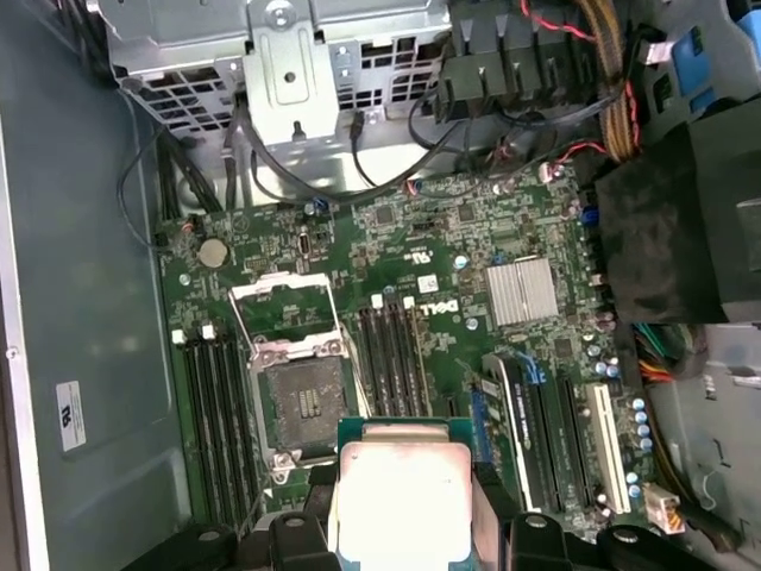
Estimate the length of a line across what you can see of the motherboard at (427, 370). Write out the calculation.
Physical size ≈ 30.8 cm
Endpoints: (179, 405), (613, 344)
Size in pixels = sqrt((613 - 179)^2 + (405 - 344)^2) = 438 px
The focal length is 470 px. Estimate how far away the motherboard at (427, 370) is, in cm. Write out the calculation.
Distance = focal length * physical size / size in pixels = 470 * 30.8 / 438 = 33.1 cm
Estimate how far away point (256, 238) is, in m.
0.336
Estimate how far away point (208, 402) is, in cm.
32.4
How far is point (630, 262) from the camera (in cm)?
28.5
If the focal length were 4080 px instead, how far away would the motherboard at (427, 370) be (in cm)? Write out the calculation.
Distance = focal length * physical size / size in pixels = 4080 * 30.8 / 438 = 286.9 cm
